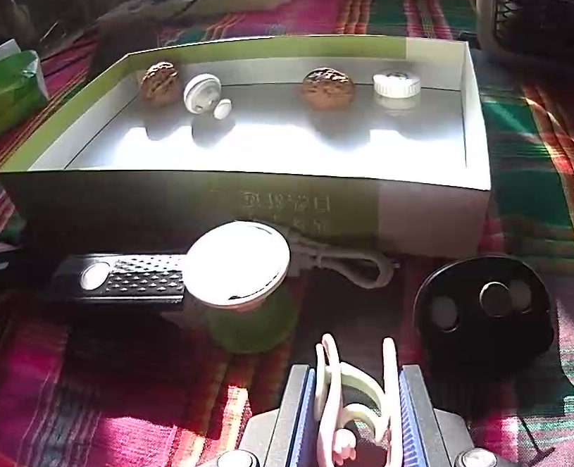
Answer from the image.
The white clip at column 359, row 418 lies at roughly 0.113 m from the camera.
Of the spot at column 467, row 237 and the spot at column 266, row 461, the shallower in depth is the spot at column 266, row 461.
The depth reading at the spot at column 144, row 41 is 0.400 m.
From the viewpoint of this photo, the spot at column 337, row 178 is 0.144 m away.
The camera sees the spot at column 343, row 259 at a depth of 0.161 m.
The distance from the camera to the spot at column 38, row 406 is 0.141 m.
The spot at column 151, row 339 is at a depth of 0.155 m.
